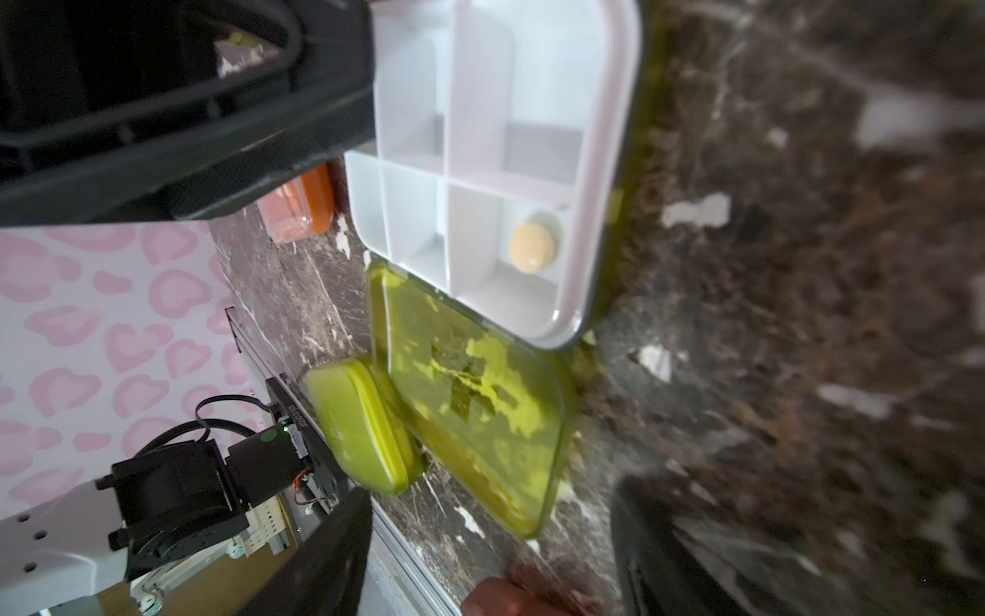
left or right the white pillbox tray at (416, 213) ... left
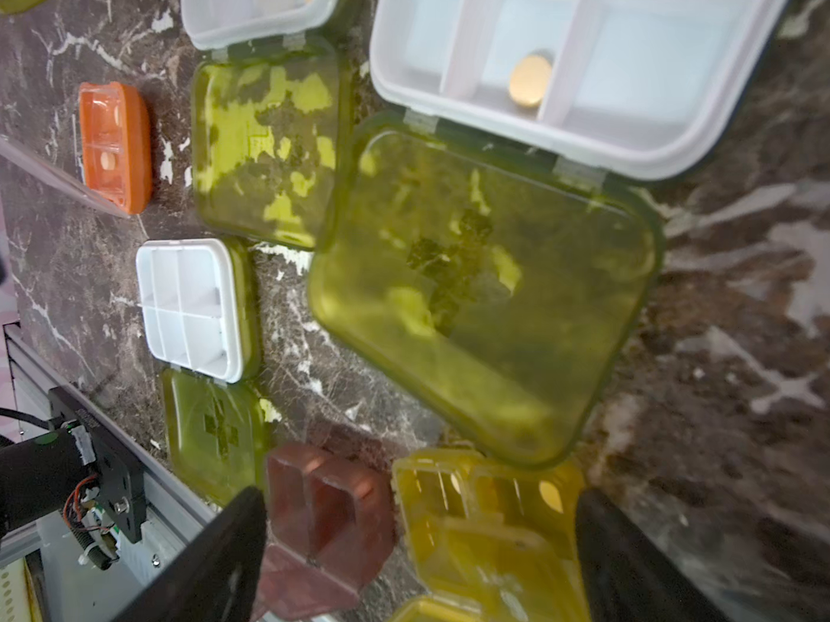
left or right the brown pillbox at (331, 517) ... left
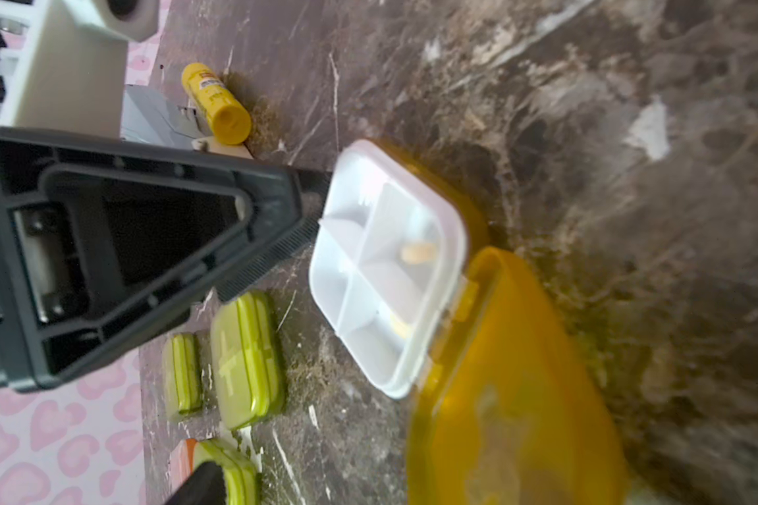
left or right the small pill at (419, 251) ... right
